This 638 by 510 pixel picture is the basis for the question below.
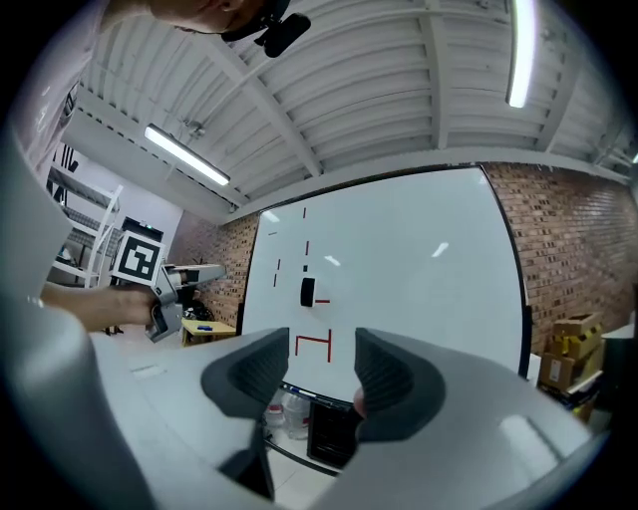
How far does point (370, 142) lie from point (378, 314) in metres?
1.916

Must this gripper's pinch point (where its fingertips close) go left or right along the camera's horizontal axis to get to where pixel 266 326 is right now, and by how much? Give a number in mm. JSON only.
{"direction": "left", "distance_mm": 238}

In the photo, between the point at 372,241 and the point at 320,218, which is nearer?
the point at 372,241

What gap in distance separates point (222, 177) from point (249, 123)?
727 mm

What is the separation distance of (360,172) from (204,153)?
2142 mm

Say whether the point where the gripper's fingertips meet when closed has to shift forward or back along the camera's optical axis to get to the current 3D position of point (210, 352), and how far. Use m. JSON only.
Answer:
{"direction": "back", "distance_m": 0.047}

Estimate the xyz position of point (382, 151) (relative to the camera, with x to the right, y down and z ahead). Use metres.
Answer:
(0.796, -1.295, 1.623)

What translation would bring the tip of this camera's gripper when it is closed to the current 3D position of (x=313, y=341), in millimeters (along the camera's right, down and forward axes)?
(-16, 278, 414)

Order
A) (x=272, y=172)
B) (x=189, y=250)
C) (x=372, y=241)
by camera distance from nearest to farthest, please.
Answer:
(x=372, y=241) < (x=272, y=172) < (x=189, y=250)

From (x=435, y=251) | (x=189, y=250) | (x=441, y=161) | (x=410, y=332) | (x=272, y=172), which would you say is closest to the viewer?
(x=410, y=332)

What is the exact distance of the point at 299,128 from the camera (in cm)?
141.8

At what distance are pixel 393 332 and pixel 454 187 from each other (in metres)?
0.580

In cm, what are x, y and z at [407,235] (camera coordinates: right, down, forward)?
(30.7, -6.3, 48.4)

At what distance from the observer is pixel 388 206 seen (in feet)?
1.798

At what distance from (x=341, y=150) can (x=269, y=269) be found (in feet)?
5.756

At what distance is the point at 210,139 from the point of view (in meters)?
1.400

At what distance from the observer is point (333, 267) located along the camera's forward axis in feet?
1.900

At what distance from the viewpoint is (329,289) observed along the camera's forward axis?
0.558 metres

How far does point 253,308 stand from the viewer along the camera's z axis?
2.316 feet

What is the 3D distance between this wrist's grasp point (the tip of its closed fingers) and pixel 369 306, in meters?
0.425

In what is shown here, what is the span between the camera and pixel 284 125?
48.21 inches

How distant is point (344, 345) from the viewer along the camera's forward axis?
1.536 ft

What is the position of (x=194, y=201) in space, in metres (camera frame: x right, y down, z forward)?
(-2.168, -0.902, 2.102)

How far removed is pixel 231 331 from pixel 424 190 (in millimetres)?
2200

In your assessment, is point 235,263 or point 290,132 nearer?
point 290,132

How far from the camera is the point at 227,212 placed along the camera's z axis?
104.94 inches

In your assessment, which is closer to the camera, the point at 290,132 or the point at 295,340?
the point at 295,340
